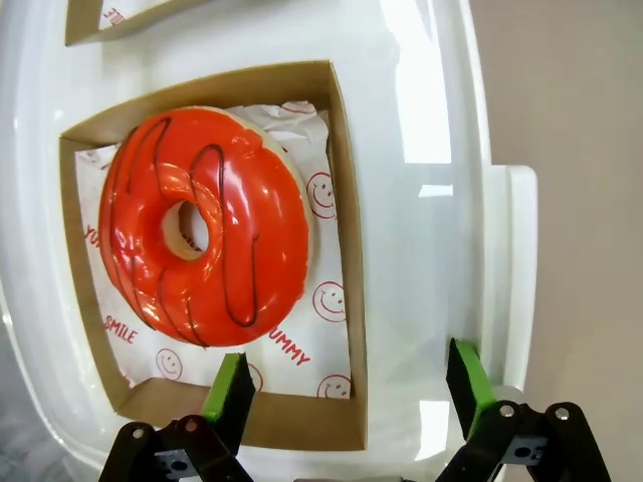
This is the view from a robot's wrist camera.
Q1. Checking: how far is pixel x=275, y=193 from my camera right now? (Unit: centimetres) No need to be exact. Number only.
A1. 12

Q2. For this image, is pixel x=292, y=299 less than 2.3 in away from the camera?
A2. no

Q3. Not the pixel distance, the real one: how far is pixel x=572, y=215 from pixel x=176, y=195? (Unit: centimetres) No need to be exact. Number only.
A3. 16

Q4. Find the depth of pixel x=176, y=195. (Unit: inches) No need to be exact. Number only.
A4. 5

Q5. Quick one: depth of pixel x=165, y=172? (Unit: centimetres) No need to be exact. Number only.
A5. 12

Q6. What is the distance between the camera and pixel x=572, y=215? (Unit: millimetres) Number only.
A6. 130

